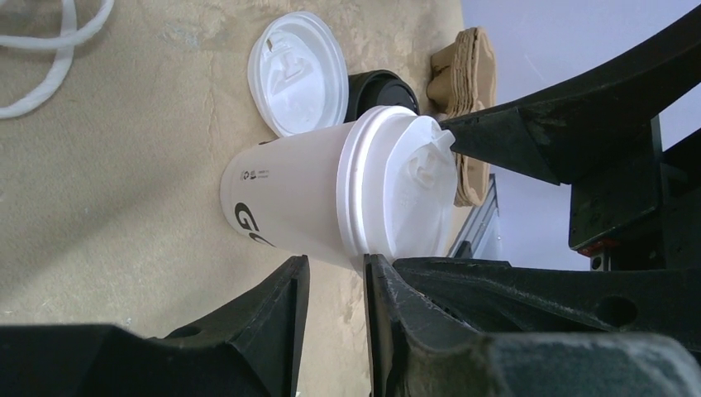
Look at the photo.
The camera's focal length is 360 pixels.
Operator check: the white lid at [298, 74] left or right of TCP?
Left.
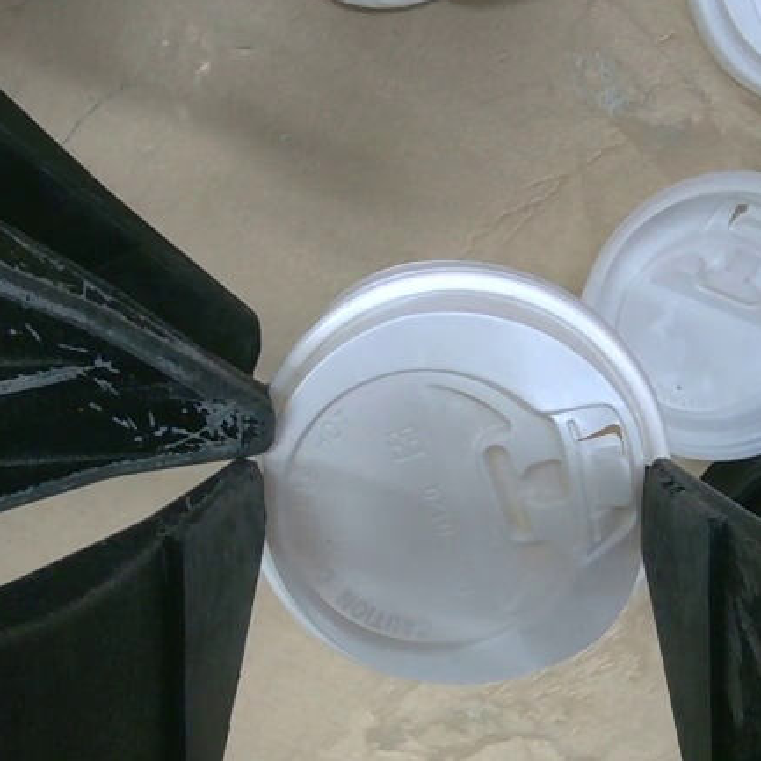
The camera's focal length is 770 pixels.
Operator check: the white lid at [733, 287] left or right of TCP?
Right.
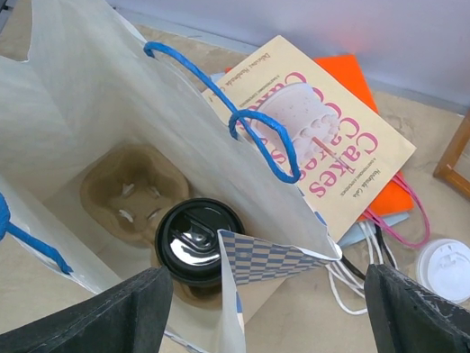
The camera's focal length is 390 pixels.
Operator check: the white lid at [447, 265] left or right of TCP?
Right.
